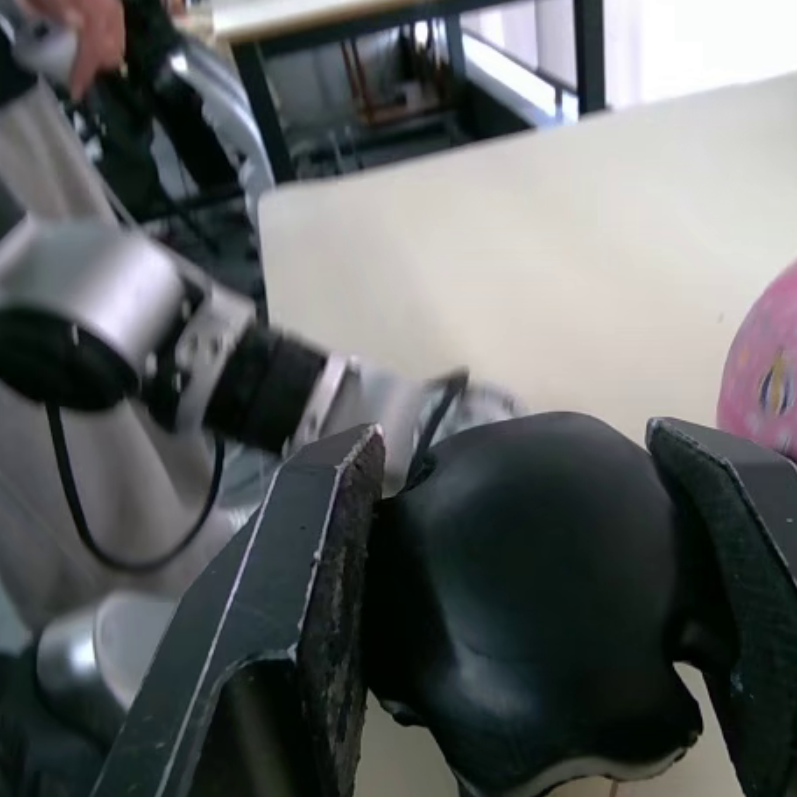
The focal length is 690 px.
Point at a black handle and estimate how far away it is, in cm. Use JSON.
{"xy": [529, 615], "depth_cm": 7.0}
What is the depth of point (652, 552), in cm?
7.3
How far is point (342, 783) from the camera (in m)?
0.066
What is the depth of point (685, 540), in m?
0.076
